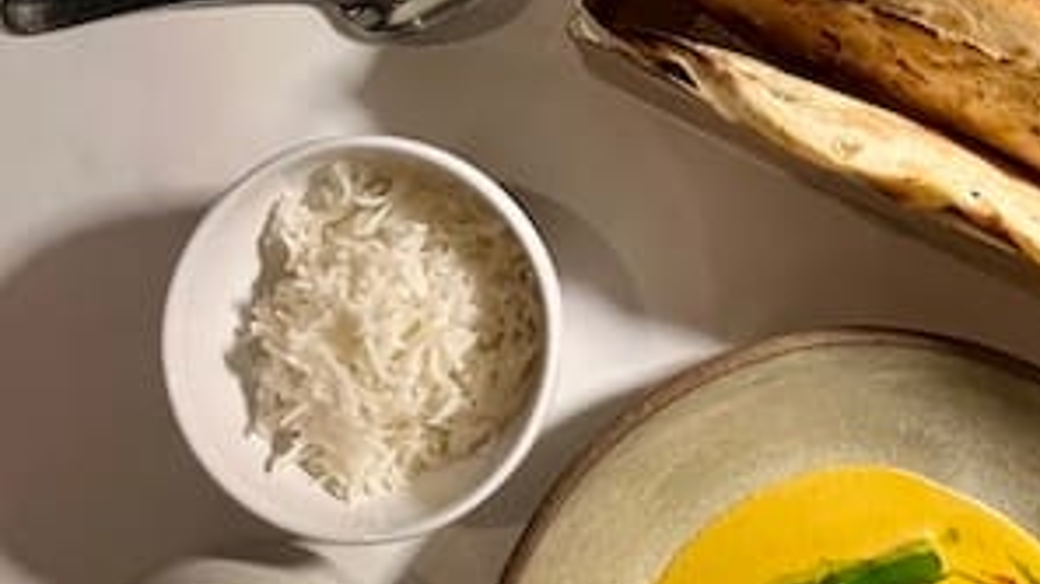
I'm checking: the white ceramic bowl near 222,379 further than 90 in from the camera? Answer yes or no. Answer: No.
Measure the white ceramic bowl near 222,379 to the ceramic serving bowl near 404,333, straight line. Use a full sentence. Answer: The ceramic serving bowl near 404,333 lies at a distance from the white ceramic bowl near 222,379 of about 2.4 in.
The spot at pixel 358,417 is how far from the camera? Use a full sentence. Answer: From the lens, the spot at pixel 358,417 is about 37.9 in away.
